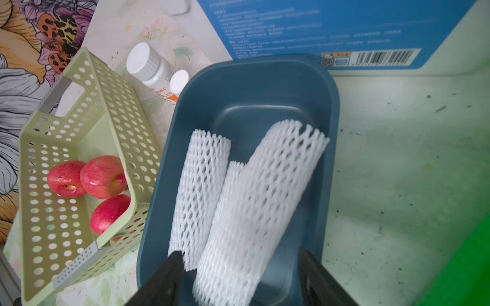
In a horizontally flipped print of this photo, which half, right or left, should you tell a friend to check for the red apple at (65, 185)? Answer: Right
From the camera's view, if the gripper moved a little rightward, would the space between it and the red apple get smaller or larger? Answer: Larger
